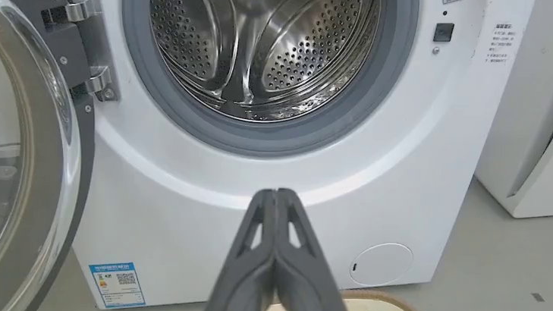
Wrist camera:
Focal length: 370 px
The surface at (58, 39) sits 14.1 inches from the camera.
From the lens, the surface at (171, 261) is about 22.9 inches away.
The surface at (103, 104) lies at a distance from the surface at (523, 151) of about 33.8 inches.
